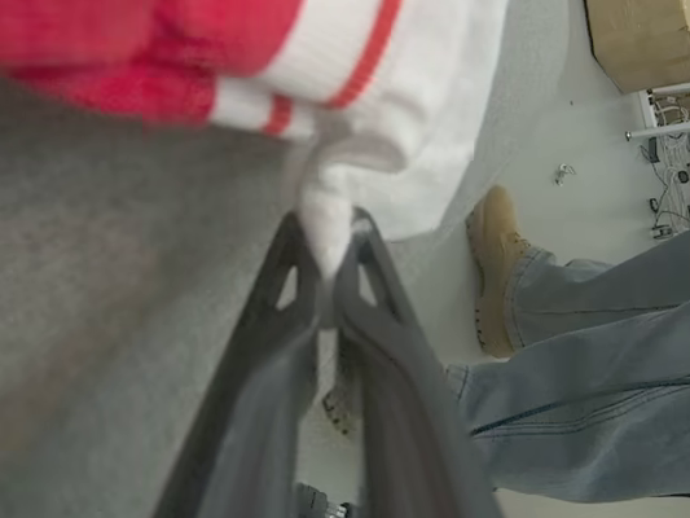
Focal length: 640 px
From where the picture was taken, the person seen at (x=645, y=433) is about 25.2 in away.
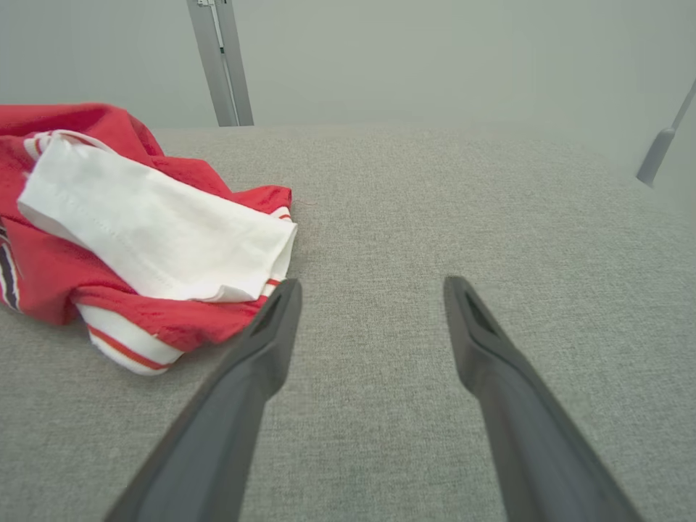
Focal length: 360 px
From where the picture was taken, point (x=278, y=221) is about 8.4 in away.
